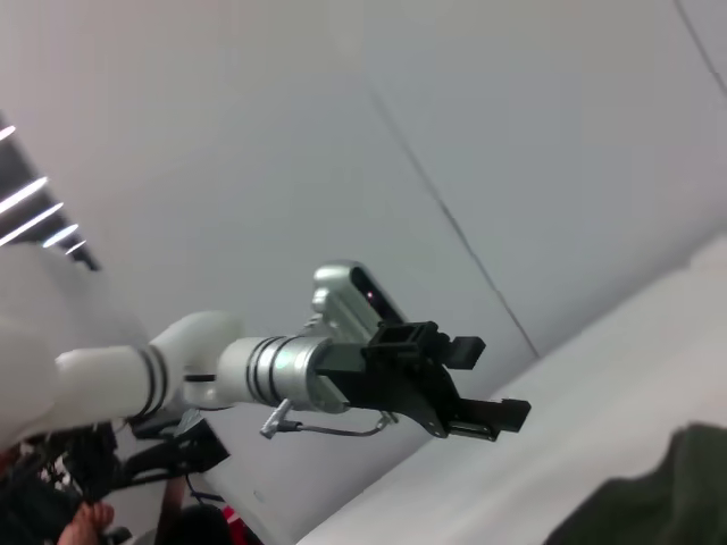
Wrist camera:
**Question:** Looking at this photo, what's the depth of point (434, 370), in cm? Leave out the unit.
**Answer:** 50.5

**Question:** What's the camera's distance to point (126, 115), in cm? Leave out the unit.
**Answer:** 88.2

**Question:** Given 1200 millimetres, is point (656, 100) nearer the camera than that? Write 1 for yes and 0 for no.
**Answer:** 1

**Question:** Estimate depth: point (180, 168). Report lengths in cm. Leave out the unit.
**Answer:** 90.0

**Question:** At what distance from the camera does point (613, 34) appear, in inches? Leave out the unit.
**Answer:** 37.5

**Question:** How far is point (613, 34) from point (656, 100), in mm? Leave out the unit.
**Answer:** 108

